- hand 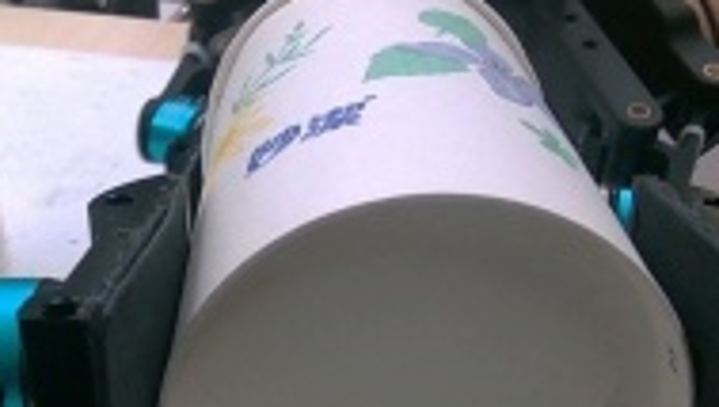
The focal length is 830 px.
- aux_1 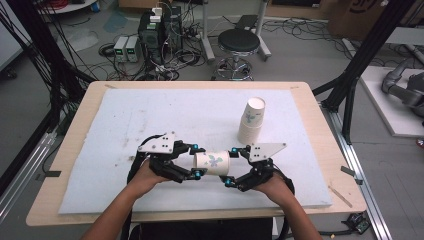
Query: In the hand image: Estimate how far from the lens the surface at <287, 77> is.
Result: 11.4 centimetres
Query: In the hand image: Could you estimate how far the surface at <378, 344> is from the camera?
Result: 8.0 centimetres
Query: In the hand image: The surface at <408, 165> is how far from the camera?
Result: 7.9 centimetres
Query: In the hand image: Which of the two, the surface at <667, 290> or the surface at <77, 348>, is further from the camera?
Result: the surface at <667, 290>
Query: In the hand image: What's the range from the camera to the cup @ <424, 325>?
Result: 8.0 centimetres
